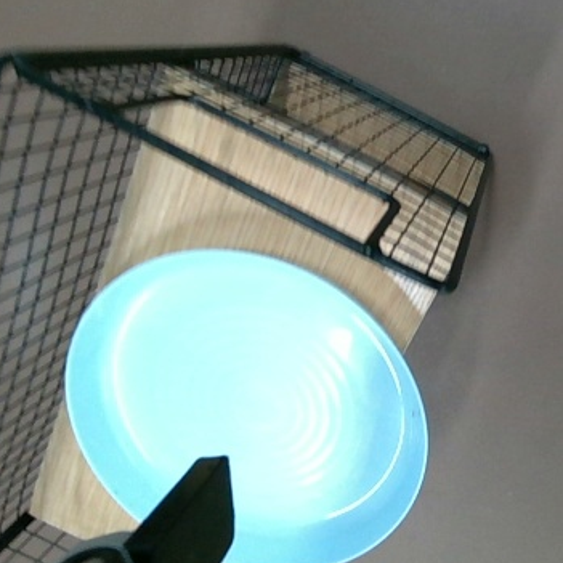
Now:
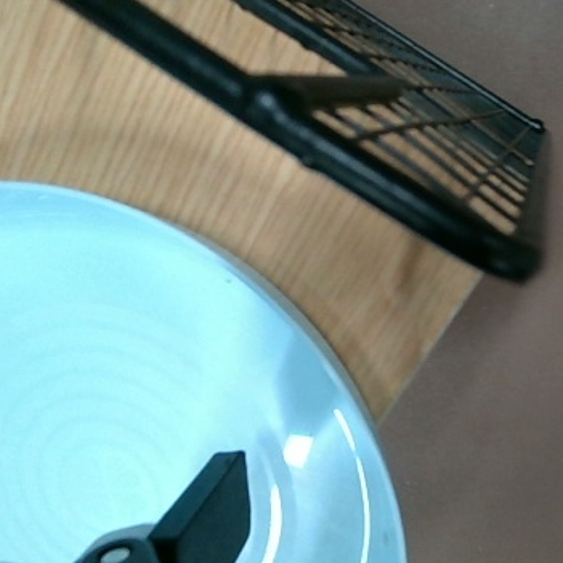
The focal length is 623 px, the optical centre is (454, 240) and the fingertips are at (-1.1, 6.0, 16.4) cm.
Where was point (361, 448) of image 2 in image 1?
[396, 366]
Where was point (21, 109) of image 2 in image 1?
[189, 206]
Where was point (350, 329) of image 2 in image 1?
[382, 306]
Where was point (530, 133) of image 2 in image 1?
[476, 162]
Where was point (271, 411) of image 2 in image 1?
[345, 353]
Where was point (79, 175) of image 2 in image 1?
[224, 238]
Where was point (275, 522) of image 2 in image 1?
[351, 414]
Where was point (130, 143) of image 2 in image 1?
[252, 218]
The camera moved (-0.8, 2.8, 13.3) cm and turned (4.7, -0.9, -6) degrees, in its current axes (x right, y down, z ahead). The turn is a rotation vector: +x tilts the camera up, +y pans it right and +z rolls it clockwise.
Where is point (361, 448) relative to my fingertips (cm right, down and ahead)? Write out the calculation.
Match in image 1: (396, 366)
Lens distortion: small
With the camera's turn undone = (396, 366) rotated by (-4.7, 0.9, 6) degrees = (389, 413)
Disparity in y = 413 - 448 = -35 px
Pixels from centre = 413 - 240 = 173 px
Depth = (focal length * move down - pixels from centre * move ahead) / disparity = (623 * 2.8 - 173 * 13.3) / (-35) = (1744.4 - 2300.9) / (-35) = -556.5 / (-35) = 15.9 cm
Right of the camera = (x - centre x) * depth / focal length = (361 - 454) * 15.9 / 623 = -2.4 cm
Down from the camera = (y - centre y) * depth / focal length = (448 - 240) * 15.9 / 623 = 5.3 cm
From the fingertips = (right, down, depth) - fingertips = (-2.4, 5.3, 15.9) - (-1.1, 6.0, 16.4) = (-1.3, -0.7, -0.5) cm
Between the fingers? yes
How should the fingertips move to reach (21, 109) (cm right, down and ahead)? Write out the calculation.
Match in image 1: (189, 206)
Lens distortion: small
With the camera's turn undone = (189, 206) rotated by (-4.7, 0.9, 6) degrees = (204, 230)
Disparity in x = 204 - 21 = 183 px
Pixels from centre = 204 - 454 = -250 px
Depth = (focal length * move right - pixels from centre * move ahead) / disparity = (623 * (-0.8) - (-250) * 13.3) / 183 = (-498.4 - (-3325)) / 183 = 2826.6 / 183 = 15.4 cm
Right of the camera = (x - centre x) * depth / focal length = (21 - 454) * 15.4 / 623 = -10.7 cm
Down from the camera = (y - centre y) * depth / focal length = (109 - 240) * 15.4 / 623 = -3.2 cm
From the fingertips = (right, down, depth) - fingertips = (-10.7, -3.2, 15.4) - (-1.1, 6.0, 16.4) = (-9.6, -9.2, -1.0) cm
Between the fingers? no
